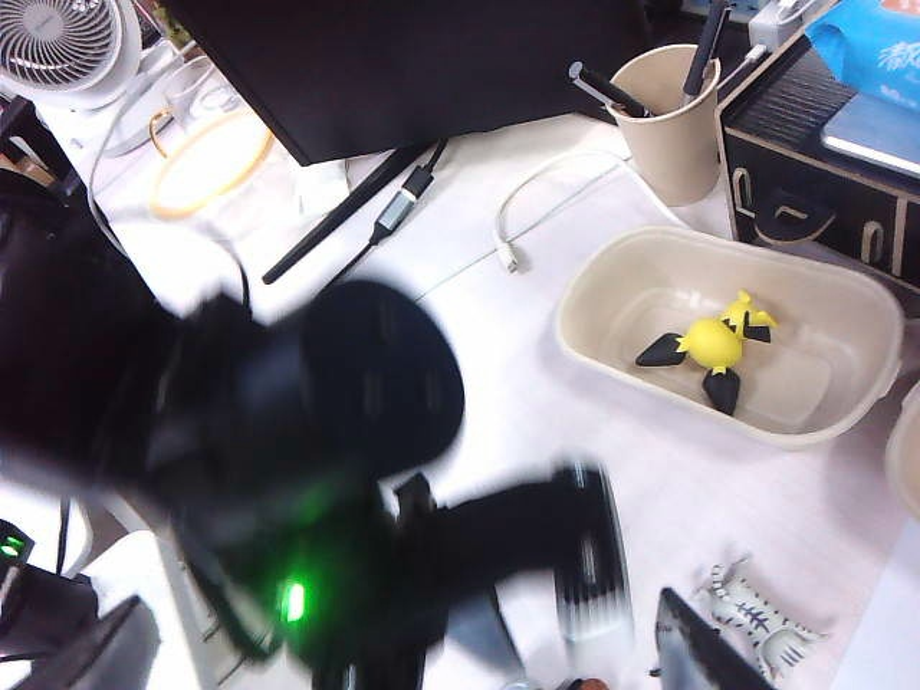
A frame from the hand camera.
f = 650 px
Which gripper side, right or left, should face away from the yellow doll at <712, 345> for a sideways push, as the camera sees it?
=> left
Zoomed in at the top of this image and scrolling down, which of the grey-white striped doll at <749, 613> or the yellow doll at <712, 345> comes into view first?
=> the yellow doll
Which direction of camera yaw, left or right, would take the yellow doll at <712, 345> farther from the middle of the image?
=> left
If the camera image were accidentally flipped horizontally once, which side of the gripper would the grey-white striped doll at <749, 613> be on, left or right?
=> left
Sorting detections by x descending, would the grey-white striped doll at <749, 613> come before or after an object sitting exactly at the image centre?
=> before
